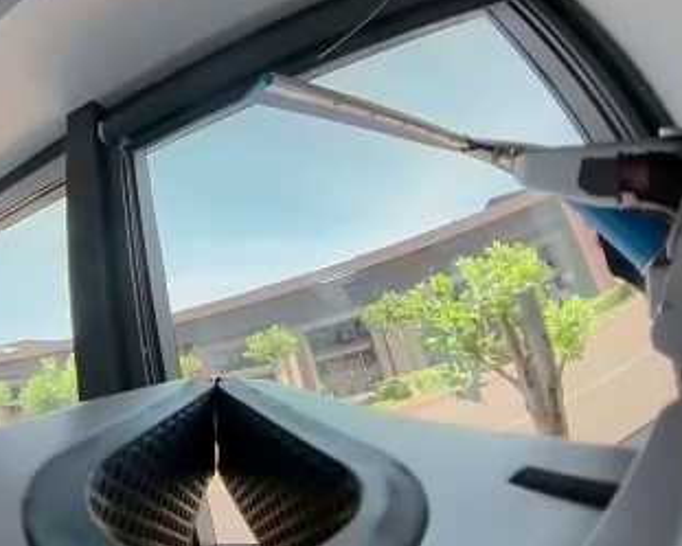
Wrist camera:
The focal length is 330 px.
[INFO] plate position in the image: no plate visible
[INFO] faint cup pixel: not in frame
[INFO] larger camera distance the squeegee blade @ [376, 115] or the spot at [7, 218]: the spot at [7, 218]
